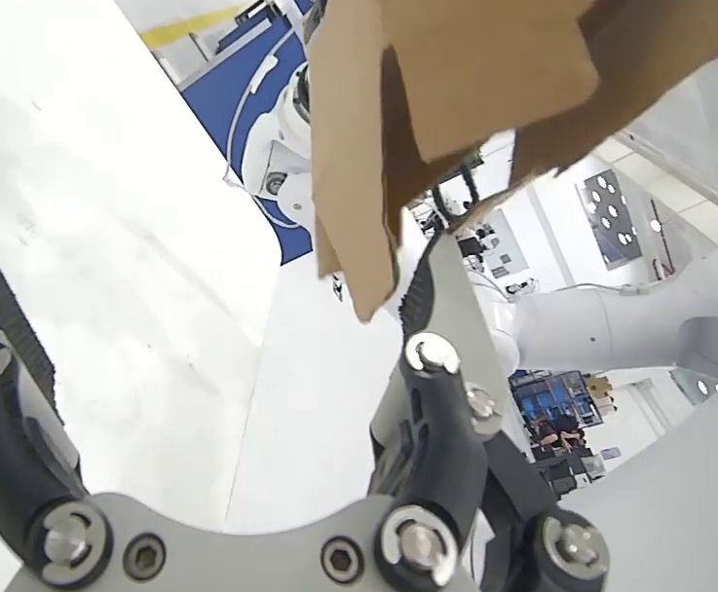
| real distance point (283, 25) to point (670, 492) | 109.8 centimeters. |
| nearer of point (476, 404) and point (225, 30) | Point (476, 404). |
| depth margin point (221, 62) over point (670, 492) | 68.1 centimeters. |
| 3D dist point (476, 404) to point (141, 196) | 44.1 centimeters. |
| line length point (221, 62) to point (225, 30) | 262.9 centimeters. |
